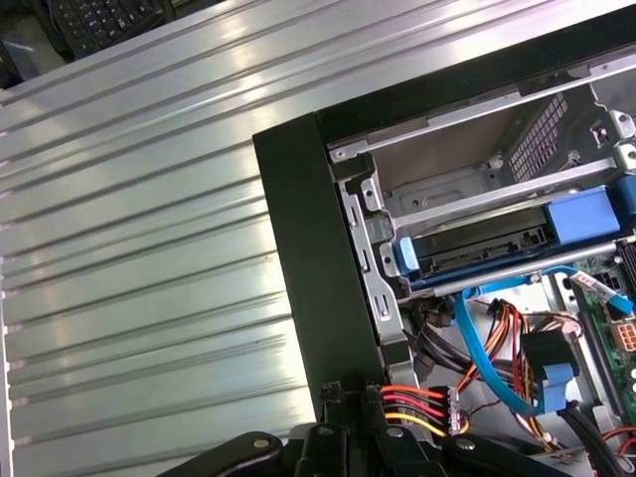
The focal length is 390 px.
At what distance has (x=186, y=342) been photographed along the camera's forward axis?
15.13 inches

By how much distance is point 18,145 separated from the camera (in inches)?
18.11

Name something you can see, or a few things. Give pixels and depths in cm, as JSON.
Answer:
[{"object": "disk", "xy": [477, 249], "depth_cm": 19.4}]

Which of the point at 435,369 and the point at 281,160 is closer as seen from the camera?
the point at 281,160

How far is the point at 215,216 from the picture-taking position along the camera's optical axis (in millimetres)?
398

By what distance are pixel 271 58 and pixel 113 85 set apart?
18.9 cm

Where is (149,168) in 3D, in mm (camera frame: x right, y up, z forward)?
(-181, 81, 421)

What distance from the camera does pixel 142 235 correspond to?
414mm

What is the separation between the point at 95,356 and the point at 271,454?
1.233 feet

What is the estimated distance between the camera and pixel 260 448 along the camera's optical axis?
9.9cm

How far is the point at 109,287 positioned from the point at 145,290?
4.1 centimetres

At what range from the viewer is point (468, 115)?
0.19m

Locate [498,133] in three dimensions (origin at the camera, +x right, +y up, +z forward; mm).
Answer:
(131, 80, 284)

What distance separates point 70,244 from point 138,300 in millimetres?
109

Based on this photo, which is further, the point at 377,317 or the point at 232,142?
the point at 232,142

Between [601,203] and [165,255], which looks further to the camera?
[165,255]

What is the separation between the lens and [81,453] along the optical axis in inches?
15.12

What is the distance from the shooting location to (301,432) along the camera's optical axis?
11.0cm
